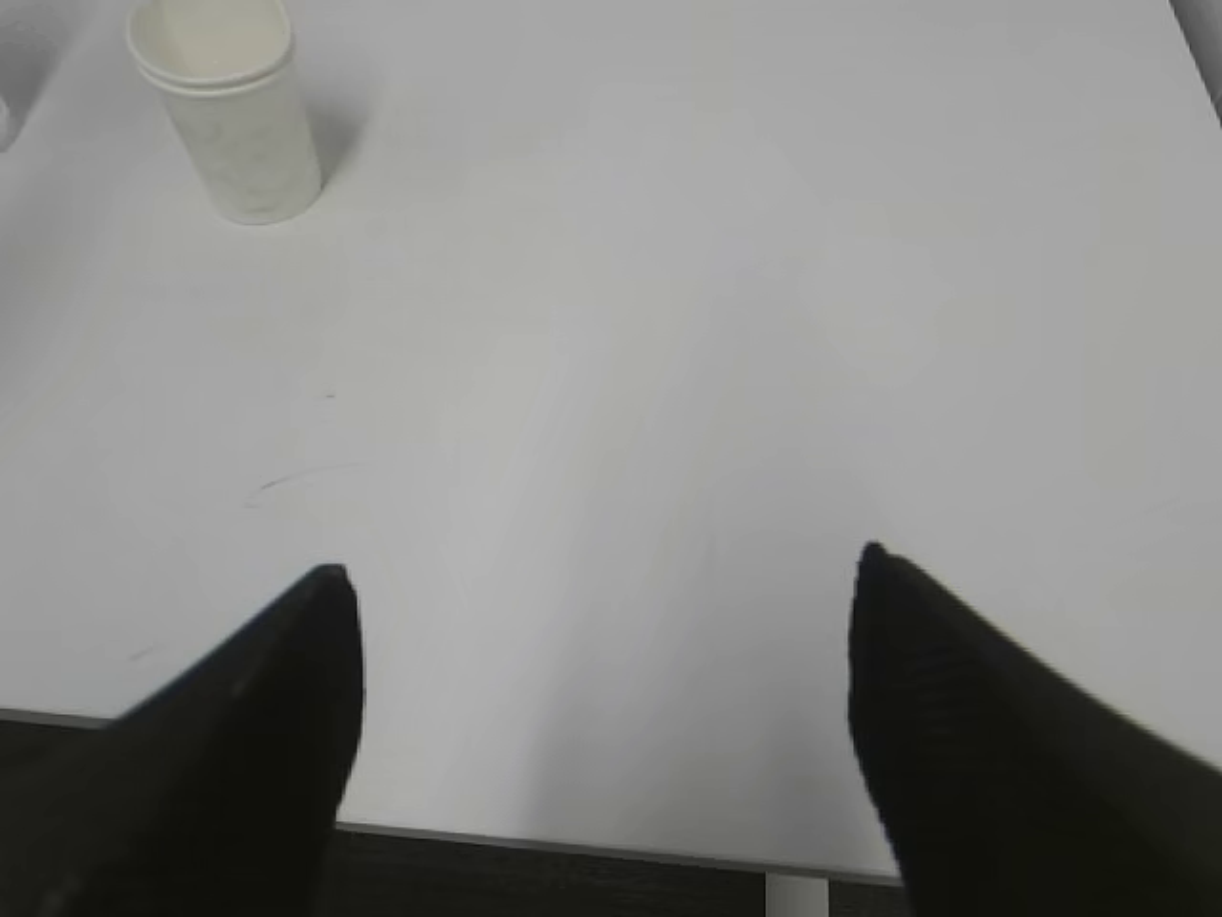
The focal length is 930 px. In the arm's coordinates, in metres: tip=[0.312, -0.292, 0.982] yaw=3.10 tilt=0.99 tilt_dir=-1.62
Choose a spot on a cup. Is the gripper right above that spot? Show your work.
Cup: pixel (218, 56)
Going straight down, the gripper lands at: (585, 859)
Gap right in the image ≈ -0.168 m
Gap up in the image ≈ 0.333 m
Image right, in the arm's axes = (cos(yaw), sin(yaw)) = (cos(3.10), sin(3.10)) = (-0.999, 0.042)
Image up, in the arm's axes = (-sin(yaw), cos(yaw)) = (-0.042, -0.999)
Move = gap right · image right + gap up · image up = -0.168 · (-0.999, 0.042) + 0.333 · (-0.042, -0.999) = (0.154, -0.340) m
Target = tip + move = (0.312, -0.292) + (0.154, -0.340) = (0.466, -0.632) m
Length of the move = √(0.154² + (-0.340)²) = 0.373 m
Lined up (within 0.02 m)? 0.373 ≥ 0.02, so no
